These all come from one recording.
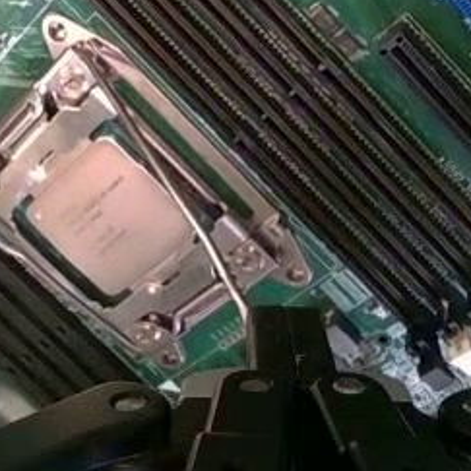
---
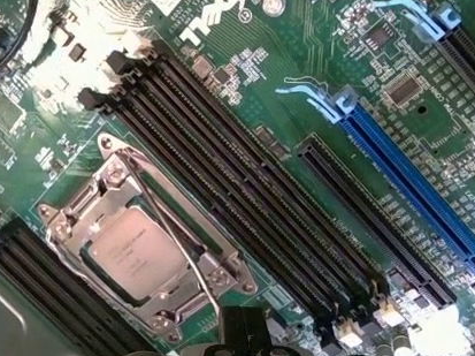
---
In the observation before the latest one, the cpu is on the left.
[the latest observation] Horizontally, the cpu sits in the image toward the left.
